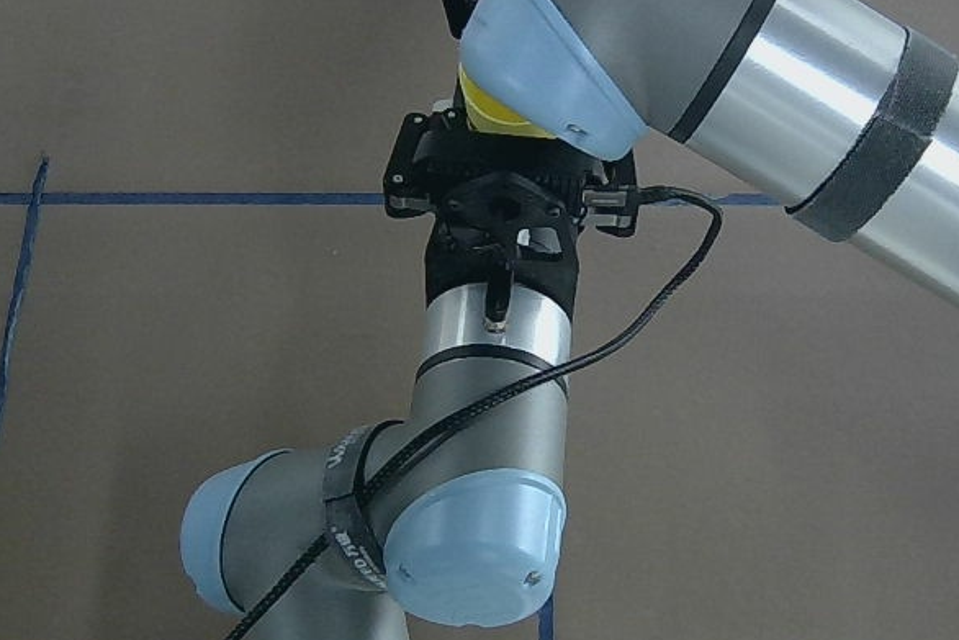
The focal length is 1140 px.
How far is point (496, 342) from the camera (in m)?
0.537
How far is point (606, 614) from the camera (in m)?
0.789
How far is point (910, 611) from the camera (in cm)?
79.0
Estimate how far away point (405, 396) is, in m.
0.840
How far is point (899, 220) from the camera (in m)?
0.400
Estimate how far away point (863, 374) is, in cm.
85.2
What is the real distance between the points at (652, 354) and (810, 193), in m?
0.453
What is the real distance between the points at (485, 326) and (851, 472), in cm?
38.3
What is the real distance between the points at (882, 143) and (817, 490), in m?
0.470
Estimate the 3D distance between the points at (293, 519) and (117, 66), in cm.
56.3
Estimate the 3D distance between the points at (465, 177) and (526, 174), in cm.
2.8
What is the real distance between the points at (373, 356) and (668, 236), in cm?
24.3
